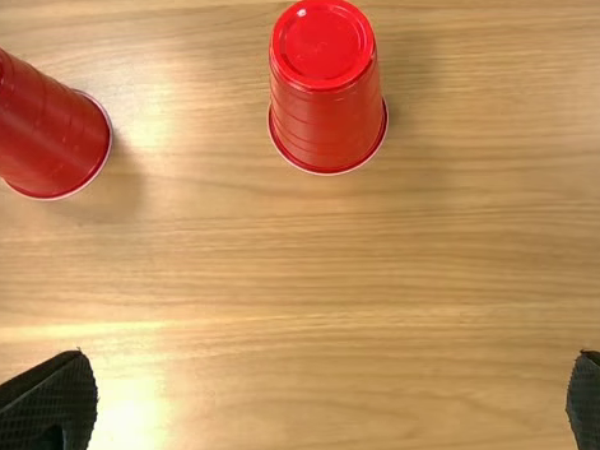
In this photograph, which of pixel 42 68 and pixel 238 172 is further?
pixel 42 68

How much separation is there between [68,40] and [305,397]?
0.355m

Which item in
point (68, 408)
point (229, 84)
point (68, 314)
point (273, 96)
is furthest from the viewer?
point (229, 84)

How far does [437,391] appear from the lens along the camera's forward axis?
0.351 metres

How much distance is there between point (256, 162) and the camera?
0.394 m

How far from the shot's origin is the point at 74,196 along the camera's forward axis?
1.315ft

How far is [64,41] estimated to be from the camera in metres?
0.429

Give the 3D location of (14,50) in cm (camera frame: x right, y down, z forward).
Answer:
(-24.6, -15.1, 43.1)

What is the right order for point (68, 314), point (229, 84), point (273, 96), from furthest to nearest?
point (229, 84)
point (68, 314)
point (273, 96)

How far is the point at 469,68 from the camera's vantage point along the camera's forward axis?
39.4 cm

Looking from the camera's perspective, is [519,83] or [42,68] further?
[42,68]

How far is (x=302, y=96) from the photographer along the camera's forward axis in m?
0.289

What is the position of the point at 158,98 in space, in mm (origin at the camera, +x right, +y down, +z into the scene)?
(-117, -105, 411)

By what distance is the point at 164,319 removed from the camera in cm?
37.6

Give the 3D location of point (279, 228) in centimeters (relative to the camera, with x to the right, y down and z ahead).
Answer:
(-1.5, 0.2, 38.2)

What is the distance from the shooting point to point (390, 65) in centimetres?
40.0

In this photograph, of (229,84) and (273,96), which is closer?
(273,96)

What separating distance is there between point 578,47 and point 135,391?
17.37 inches

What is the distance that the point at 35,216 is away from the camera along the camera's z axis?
0.401 meters

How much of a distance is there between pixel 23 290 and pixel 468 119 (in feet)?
1.214

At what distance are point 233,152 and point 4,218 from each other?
7.42 inches

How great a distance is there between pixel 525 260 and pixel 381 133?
14.5 centimetres

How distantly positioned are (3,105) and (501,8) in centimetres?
38.2
